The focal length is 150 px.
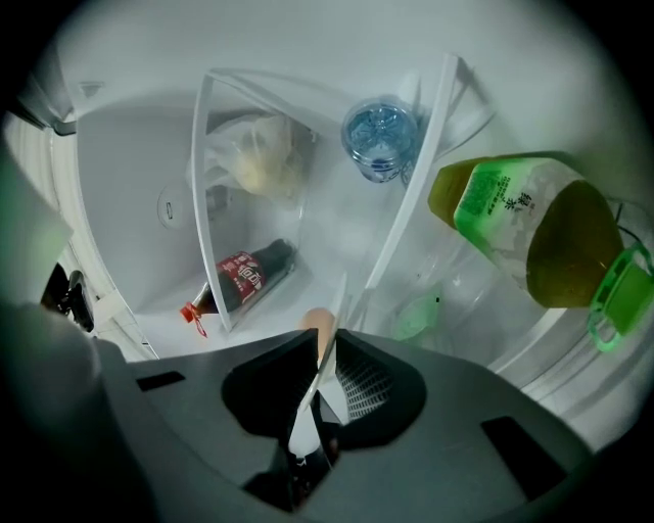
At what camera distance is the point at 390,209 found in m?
0.323

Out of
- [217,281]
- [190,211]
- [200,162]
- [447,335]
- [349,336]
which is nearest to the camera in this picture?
[349,336]

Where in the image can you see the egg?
(319, 325)

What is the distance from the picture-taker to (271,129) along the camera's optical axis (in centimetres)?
19.1

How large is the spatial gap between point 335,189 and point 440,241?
273 millimetres

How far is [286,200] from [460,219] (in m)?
0.384

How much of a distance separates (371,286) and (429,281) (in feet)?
0.955

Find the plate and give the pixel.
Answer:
(327, 352)

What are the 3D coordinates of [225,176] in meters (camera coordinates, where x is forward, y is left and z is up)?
(0.248, 0.201, 0.159)

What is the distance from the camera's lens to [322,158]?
0.328 metres

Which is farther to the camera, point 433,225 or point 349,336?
point 433,225

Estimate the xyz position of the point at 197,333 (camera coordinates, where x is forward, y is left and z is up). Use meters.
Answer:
(0.245, 0.271, -0.158)

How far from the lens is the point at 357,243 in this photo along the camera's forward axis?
39.1 cm

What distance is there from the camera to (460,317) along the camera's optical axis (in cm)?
29.1

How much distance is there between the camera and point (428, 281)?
329 millimetres

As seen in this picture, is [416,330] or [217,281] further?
[416,330]

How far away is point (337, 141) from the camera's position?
298 millimetres

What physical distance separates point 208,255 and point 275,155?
191 mm

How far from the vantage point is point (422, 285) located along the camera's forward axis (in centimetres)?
35.2
